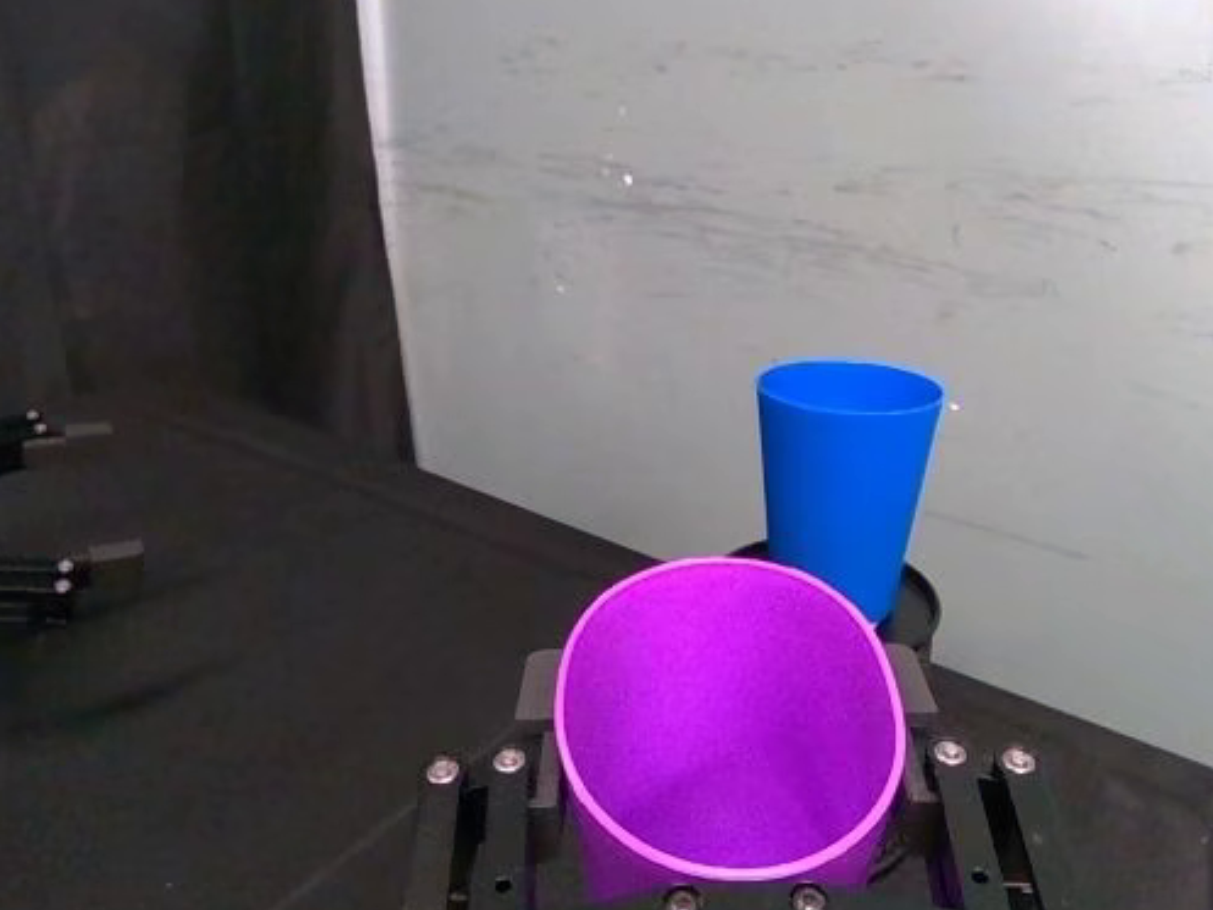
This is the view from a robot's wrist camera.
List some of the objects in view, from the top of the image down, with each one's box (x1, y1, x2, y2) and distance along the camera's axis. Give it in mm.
blue cup: [757, 359, 945, 625]; 304 mm
black cup holder: [732, 539, 942, 661]; 341 mm

